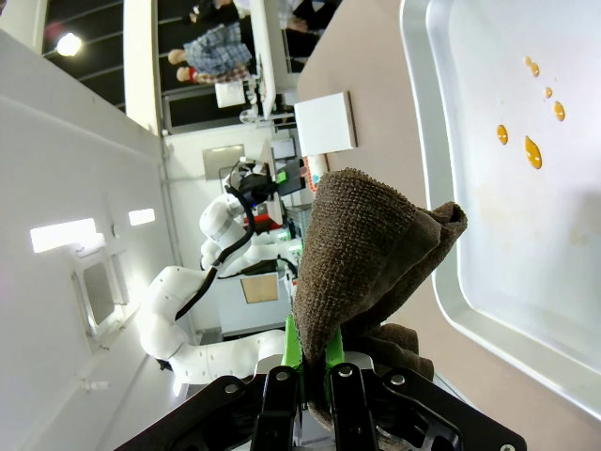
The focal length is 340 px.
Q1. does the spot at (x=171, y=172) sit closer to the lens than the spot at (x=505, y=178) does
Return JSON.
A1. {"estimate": false}

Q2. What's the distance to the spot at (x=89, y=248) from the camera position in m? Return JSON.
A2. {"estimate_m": 2.72}

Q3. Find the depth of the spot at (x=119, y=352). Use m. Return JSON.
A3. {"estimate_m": 2.85}

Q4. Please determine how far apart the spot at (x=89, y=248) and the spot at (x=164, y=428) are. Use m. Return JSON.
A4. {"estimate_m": 3.25}

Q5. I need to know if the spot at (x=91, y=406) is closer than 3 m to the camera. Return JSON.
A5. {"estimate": true}

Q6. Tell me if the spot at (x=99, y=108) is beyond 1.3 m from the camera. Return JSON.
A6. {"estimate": true}

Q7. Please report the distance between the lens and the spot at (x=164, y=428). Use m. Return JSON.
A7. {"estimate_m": 0.08}

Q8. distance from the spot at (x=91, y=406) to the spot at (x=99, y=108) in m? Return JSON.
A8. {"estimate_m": 3.12}

